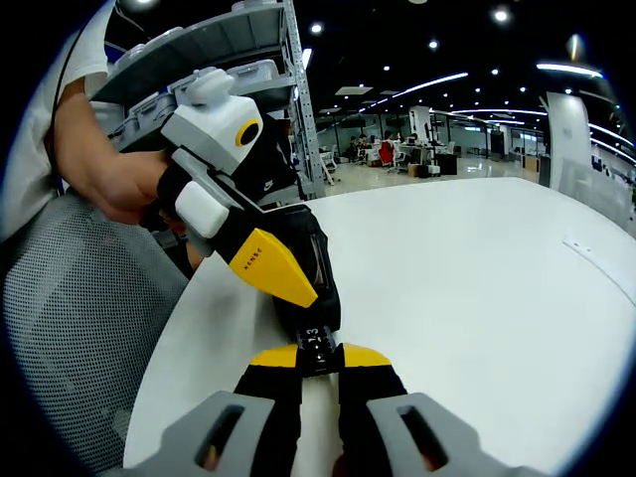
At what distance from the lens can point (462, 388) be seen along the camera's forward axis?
8.6 cm

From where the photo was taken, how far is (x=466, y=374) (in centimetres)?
9.4

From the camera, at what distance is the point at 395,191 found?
49.7 centimetres

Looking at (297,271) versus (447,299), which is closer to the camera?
(297,271)

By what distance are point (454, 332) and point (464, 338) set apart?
0.010 m

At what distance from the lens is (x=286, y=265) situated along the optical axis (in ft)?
0.396

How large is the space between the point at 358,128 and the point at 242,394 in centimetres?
668.5

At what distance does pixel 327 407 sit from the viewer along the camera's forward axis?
0.098 metres

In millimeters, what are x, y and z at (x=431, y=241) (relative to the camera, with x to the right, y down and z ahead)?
(146, -5, 253)

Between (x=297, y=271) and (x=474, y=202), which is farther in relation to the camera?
(x=474, y=202)

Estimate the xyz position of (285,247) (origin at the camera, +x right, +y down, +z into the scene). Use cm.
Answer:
(-2.3, 0.2, 13.2)

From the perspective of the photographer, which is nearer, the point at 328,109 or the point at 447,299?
the point at 447,299

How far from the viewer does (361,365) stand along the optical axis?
0.082 m

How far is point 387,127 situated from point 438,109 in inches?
71.95

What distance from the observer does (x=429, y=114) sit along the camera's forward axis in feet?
15.259

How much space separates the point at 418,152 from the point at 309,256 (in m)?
4.987

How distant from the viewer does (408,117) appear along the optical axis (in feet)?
16.984

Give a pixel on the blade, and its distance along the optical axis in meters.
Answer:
(311, 338), 0.121 meters
